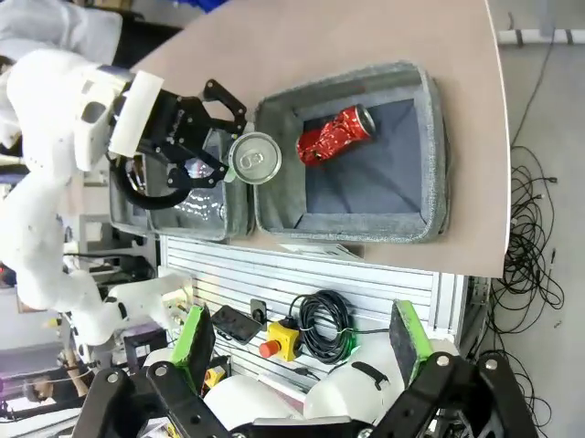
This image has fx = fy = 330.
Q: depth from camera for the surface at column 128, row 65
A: Around 1202 millimetres
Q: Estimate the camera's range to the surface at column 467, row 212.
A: Around 398 millimetres
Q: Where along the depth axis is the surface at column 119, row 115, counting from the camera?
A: Around 279 millimetres
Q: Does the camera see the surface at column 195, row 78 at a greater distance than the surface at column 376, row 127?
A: Yes
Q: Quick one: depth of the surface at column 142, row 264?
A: Around 2483 millimetres
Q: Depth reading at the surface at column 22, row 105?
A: Around 291 millimetres
